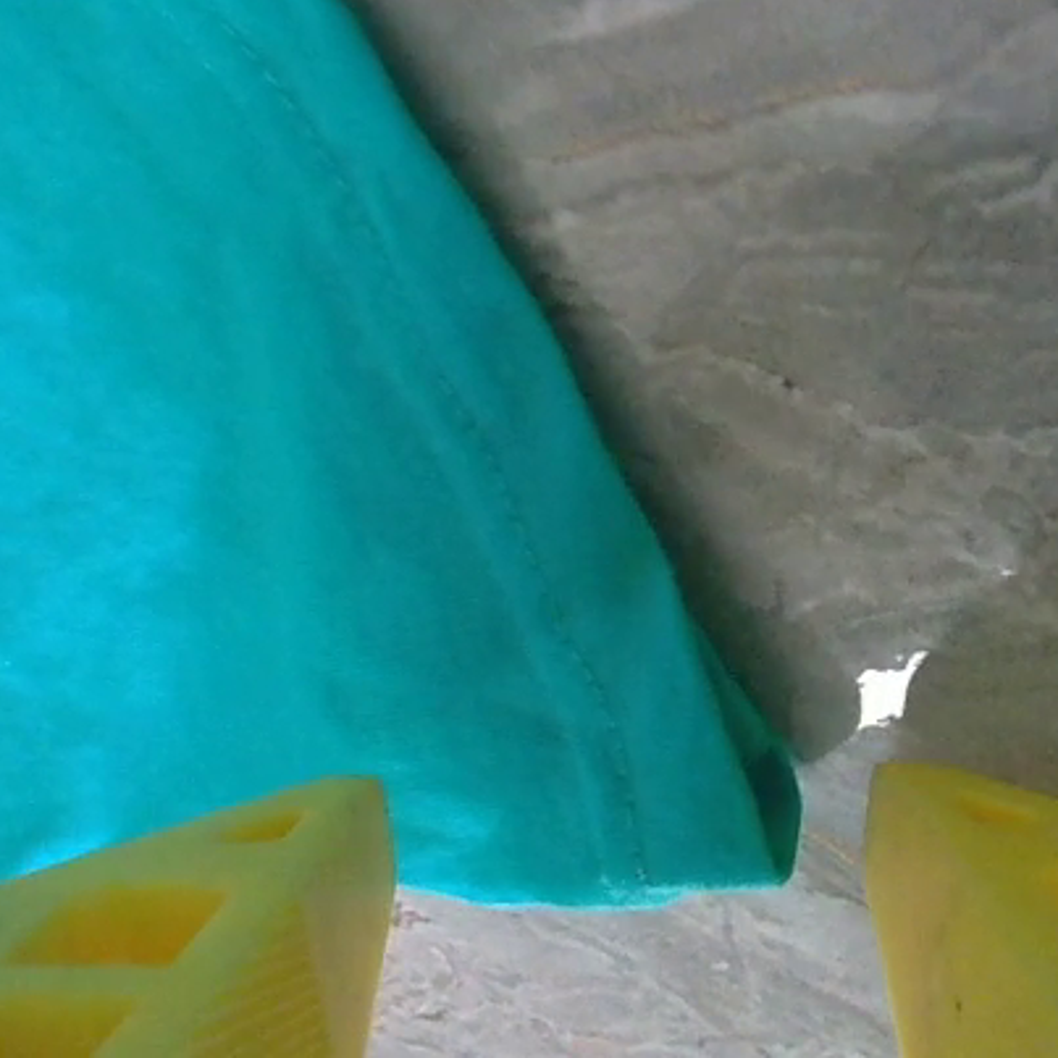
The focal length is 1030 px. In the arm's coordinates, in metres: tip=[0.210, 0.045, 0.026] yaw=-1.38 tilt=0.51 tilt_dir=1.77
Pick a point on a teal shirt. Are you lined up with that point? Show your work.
Teal shirt: at (116, 376)
Spot straight below the gripper: (677, 749)
Gap right in the picture ~ -0.074 m
Gap up in the picture ~ 0.027 m
Picture right, in the arm's axes = (cos(yaw), sin(yaw)) = (cos(-1.38), sin(-1.38)) = (0.190, -0.982)
Picture up, in the arm's axes = (-sin(yaw), cos(yaw)) = (0.982, 0.190)
Move = gap right * picture right + gap up * picture up = -0.074 * (0.190, -0.982) + 0.027 * (0.982, 0.190) = (0.012, 0.078) m
Target = tip + move = (0.210, 0.045) + (0.012, 0.078) = (0.222, 0.123) m
Distance to move = sqrt(0.012**2 + 0.078**2) = 0.079 m
Lined up (within 0.02 m)? 0.079 >= 0.02, so no
